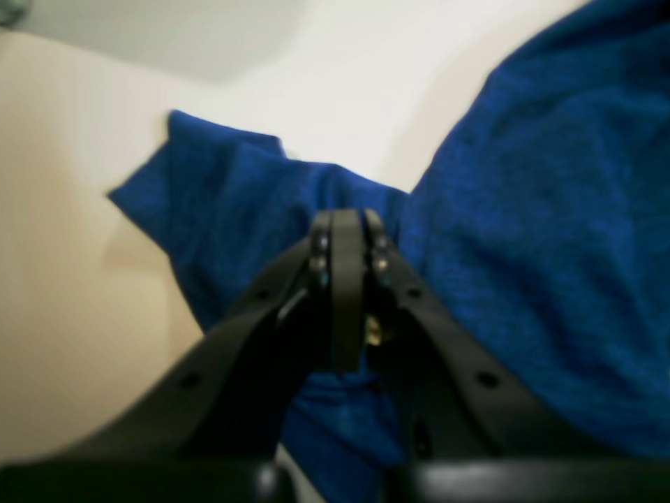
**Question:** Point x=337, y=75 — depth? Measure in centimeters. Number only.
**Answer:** 17.3

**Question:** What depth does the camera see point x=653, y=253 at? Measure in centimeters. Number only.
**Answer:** 12.4

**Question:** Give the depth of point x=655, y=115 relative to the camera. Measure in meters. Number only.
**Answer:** 0.130

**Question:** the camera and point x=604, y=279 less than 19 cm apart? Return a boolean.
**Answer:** true

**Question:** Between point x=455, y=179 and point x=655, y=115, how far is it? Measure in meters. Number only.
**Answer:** 0.071

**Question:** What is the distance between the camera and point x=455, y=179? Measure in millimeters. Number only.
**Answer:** 143

